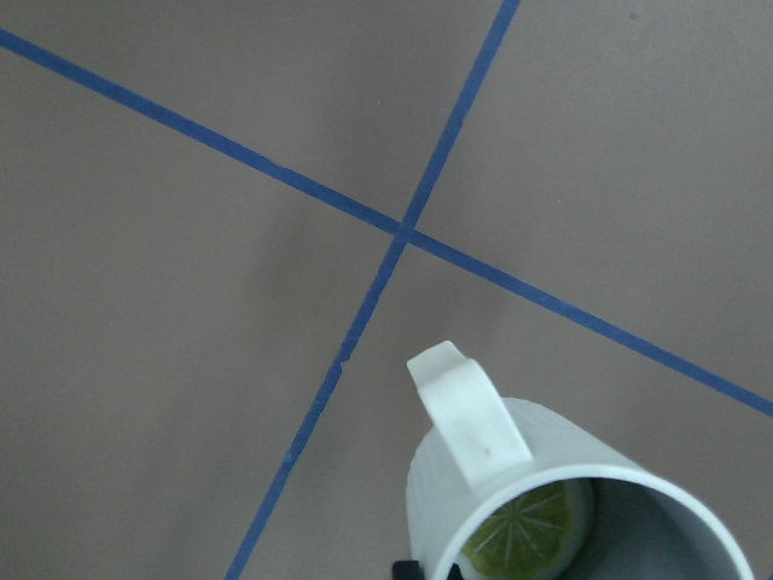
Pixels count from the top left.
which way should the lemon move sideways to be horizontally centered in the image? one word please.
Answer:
left
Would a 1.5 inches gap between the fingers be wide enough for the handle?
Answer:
Yes.
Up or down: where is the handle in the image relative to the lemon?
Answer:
up
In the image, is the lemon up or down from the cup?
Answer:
down
